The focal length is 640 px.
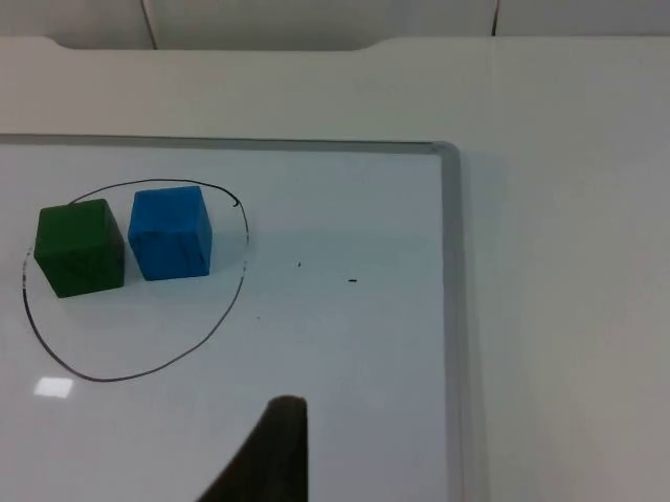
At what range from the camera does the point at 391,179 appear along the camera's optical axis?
554mm

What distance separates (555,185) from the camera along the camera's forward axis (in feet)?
1.780

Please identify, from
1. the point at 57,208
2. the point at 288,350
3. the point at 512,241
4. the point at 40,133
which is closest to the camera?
the point at 288,350

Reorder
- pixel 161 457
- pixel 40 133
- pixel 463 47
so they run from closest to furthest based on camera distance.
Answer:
pixel 161 457 → pixel 40 133 → pixel 463 47

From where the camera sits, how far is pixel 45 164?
0.592 meters

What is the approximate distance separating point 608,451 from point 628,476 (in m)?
0.017

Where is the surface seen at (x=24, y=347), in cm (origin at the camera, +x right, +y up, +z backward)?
(-21.8, -5.6, -45.5)

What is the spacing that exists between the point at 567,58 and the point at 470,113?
145 mm

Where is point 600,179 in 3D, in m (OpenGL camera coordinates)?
(0.226, 0.076, -0.545)

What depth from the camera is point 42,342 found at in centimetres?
45.6

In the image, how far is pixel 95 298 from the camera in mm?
481

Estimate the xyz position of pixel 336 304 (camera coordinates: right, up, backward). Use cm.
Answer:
(0.2, -2.6, -46.5)

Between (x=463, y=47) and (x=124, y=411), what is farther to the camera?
(x=463, y=47)

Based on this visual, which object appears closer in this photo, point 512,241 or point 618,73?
point 512,241

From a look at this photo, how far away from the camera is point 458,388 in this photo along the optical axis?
41.5cm

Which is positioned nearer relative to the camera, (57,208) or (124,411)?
(124,411)

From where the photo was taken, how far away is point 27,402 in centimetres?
42.5

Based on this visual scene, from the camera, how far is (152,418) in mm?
411

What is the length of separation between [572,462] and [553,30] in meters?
0.510

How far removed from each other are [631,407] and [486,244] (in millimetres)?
160

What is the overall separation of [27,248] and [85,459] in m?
0.207

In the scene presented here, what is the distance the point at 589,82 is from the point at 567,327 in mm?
316

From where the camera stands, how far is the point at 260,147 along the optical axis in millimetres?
593
